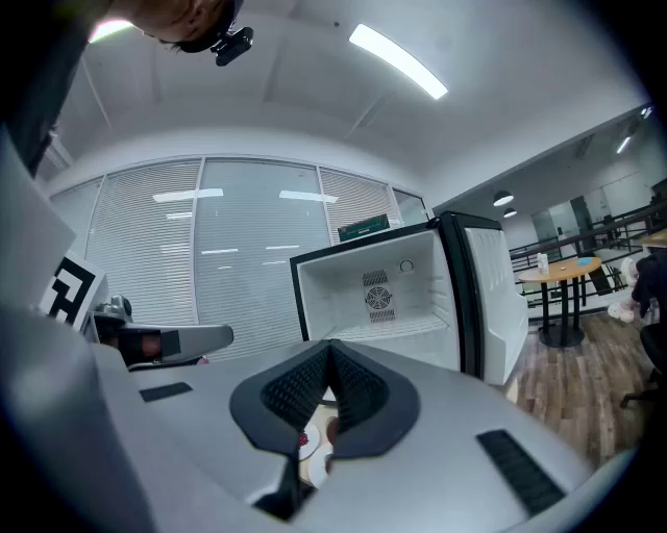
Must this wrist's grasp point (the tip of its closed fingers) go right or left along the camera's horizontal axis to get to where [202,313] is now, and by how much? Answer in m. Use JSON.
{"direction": "left", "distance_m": 0.857}

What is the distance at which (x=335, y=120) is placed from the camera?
1.844m

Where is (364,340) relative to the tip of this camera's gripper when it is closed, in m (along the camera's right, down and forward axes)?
(0.091, 0.152, 0.289)

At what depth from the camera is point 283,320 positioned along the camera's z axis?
1090 millimetres

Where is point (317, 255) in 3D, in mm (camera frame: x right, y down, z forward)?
(-42, -26, 424)

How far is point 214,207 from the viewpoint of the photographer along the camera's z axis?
100.7 cm

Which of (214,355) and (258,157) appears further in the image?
(258,157)

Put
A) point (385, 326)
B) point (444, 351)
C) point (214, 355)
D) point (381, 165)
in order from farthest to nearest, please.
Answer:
point (381, 165) > point (214, 355) > point (385, 326) > point (444, 351)

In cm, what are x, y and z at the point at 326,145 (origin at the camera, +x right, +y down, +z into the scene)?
(-7.6, -148.6, 166.7)

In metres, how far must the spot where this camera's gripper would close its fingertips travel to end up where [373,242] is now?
0.307

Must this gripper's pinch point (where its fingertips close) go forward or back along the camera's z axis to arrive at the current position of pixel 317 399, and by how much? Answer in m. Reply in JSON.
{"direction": "back", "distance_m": 0.019}

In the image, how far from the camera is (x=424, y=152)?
2.189 m

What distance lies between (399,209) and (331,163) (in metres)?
1.123

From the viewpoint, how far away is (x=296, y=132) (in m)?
1.513

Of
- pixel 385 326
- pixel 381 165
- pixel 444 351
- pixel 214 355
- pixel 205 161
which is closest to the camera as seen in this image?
pixel 444 351

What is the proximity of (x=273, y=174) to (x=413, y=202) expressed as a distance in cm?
211.6

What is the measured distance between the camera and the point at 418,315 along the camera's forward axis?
0.494 metres

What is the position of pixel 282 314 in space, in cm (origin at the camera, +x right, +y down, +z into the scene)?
(-36.6, 36.5, 109.5)

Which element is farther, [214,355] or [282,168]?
[282,168]

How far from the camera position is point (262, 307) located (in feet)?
3.412

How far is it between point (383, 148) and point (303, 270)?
276.6cm

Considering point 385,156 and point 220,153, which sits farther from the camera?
point 385,156

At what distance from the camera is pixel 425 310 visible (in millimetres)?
487

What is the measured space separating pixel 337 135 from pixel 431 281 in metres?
2.293

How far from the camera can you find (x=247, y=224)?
1.109m

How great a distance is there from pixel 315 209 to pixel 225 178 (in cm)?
84.2

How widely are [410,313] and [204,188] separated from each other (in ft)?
5.249
